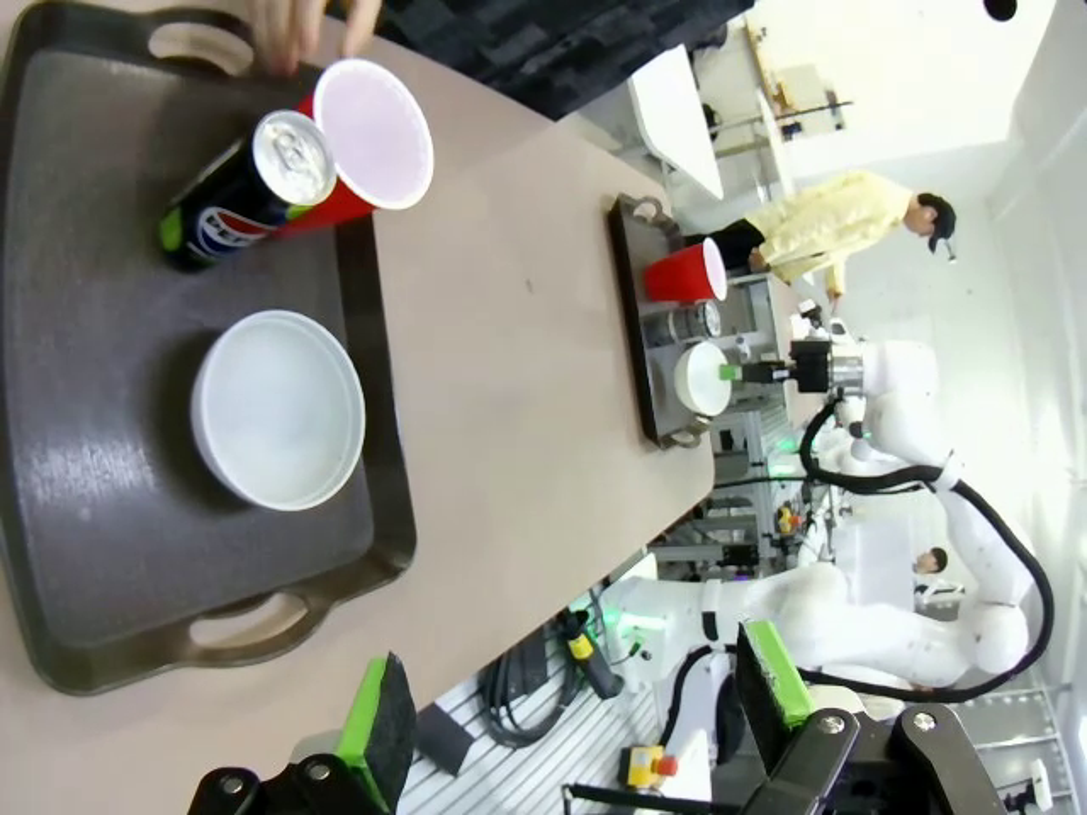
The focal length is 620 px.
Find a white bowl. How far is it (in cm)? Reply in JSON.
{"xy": [277, 394], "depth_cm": 37.3}
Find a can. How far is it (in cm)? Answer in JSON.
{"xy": [277, 170], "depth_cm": 26.8}
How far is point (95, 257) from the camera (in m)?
0.282
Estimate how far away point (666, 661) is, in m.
1.047
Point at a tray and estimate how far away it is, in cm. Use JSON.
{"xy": [129, 547], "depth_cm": 29.2}
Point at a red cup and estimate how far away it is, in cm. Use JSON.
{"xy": [692, 275], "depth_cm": 94.4}
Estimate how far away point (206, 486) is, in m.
0.344
